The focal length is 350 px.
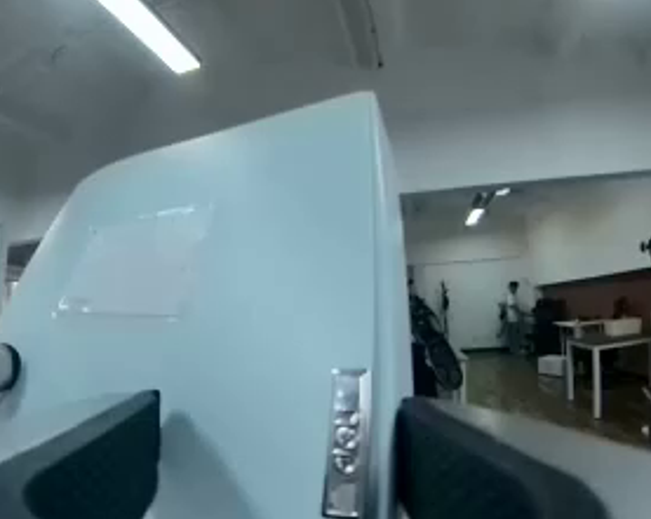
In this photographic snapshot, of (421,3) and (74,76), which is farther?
(74,76)

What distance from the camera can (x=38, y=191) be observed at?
401.2 centimetres

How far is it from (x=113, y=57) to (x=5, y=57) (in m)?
1.211

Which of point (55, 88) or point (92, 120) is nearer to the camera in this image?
point (55, 88)

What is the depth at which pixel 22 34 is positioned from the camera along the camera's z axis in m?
2.210

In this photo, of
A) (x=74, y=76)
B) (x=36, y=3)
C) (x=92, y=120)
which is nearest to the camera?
(x=36, y=3)

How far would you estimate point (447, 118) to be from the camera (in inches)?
113.95

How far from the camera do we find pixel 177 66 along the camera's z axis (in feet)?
6.559

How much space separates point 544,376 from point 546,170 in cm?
392.9

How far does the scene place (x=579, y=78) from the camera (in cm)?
264.3

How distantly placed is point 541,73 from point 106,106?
189.12 inches

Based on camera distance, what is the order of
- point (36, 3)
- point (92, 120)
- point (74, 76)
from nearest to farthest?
point (36, 3)
point (74, 76)
point (92, 120)

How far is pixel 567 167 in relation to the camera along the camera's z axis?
2604mm

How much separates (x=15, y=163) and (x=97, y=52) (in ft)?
9.549

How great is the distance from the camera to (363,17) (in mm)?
2427

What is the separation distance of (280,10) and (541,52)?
94.53 inches

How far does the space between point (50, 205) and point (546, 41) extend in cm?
602.4

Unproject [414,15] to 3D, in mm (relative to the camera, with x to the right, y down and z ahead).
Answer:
(809, -2042, 2588)

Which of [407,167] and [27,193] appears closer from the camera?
[407,167]

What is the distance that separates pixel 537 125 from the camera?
106.54 inches

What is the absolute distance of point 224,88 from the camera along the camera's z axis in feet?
11.118

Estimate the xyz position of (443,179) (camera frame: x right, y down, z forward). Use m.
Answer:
(0.979, -0.645, 2.844)

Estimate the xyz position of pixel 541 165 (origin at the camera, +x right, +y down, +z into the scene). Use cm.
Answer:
(178.7, -73.0, 265.9)
